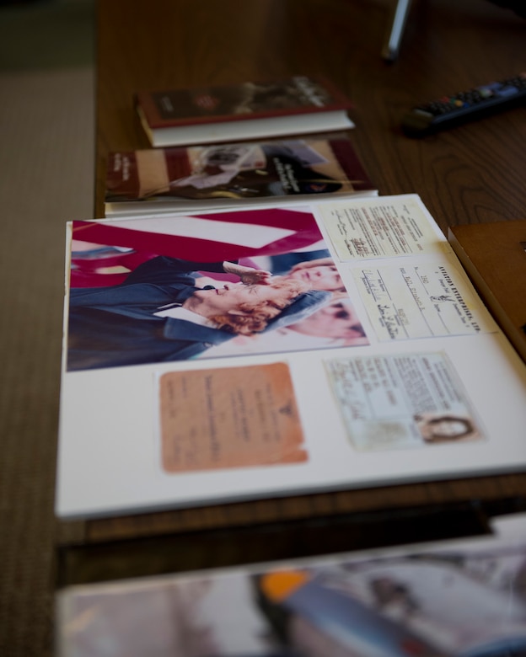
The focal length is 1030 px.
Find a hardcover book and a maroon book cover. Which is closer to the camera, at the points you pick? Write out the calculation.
Hardcover book: at (231, 173), depth ≈ 96.6 cm
Maroon book cover: at (240, 101), depth ≈ 109.4 cm
Comparison: 96.6 < 109.4
Closer to the camera: hardcover book
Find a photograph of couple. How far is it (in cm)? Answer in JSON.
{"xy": [203, 289], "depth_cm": 81.0}
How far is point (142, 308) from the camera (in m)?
0.79
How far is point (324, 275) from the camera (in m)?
0.83
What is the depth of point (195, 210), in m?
0.92
